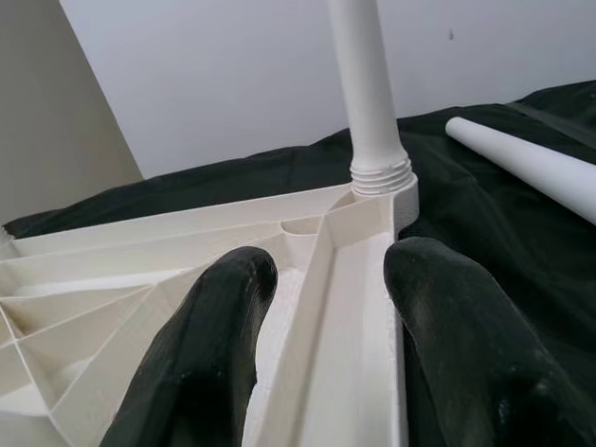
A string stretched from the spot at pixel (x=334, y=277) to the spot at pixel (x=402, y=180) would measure 96 mm.
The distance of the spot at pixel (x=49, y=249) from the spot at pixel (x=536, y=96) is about 585 mm.
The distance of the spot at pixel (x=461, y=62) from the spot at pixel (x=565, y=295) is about 412 mm.
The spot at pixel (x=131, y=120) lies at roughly 622 mm from the camera.
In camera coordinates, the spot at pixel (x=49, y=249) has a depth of 422 mm.
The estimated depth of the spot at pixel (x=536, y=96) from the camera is 446 mm.
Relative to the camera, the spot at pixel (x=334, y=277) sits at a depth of 256 mm.
